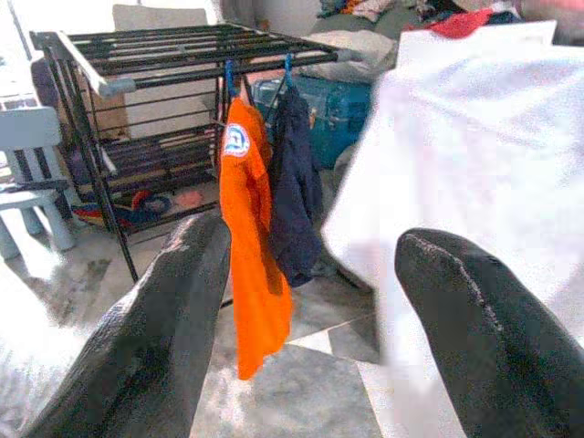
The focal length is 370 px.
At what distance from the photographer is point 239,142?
673 millimetres

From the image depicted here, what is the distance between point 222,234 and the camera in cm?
9.5

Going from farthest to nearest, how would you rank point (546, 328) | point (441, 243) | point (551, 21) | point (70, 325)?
point (70, 325) → point (551, 21) → point (441, 243) → point (546, 328)

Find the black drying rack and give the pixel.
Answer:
[183,46]

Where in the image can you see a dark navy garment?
(297, 183)

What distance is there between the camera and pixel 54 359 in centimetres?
110.1

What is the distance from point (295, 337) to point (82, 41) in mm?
1050

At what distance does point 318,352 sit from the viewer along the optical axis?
41.61 inches

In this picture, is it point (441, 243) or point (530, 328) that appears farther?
point (441, 243)

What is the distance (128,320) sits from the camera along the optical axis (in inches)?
2.43

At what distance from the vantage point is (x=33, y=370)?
3.505ft

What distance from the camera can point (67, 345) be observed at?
114.6 centimetres

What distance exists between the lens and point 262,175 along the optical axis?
71.4cm

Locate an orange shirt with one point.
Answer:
(251, 228)

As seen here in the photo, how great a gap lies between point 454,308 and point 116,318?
63 mm

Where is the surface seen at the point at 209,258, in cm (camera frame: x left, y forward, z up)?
(1.9, 8.1, -0.8)

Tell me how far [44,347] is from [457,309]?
1.40 metres

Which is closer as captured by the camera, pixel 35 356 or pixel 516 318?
pixel 516 318

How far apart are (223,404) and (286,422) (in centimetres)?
16.9

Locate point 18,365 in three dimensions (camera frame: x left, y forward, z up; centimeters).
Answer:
(82.0, 109.4, -42.9)
